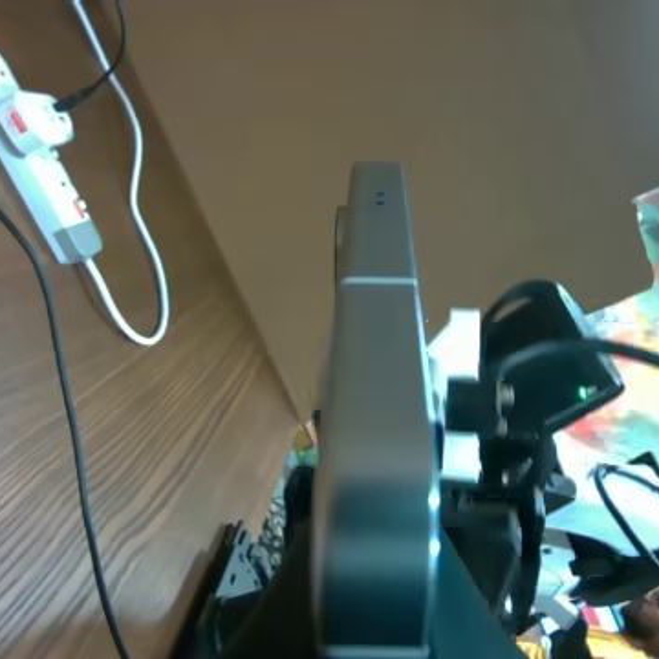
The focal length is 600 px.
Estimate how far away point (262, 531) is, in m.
0.766
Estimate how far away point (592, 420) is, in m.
2.572
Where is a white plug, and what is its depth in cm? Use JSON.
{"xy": [37, 127], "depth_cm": 50.8}
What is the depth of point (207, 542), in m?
0.631
